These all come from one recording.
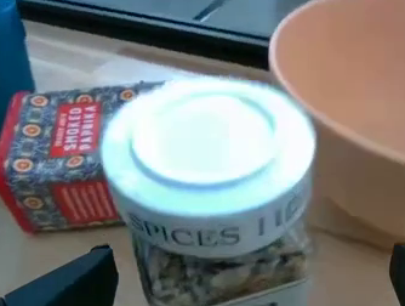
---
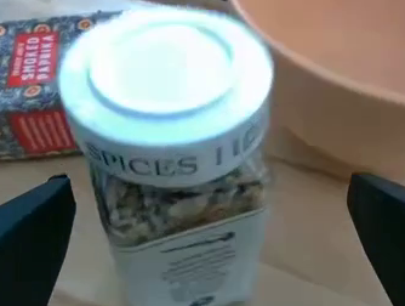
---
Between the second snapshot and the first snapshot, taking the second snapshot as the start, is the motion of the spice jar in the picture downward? Yes.
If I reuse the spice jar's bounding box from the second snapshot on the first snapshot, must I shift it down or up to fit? Down.
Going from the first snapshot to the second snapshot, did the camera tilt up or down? Down.
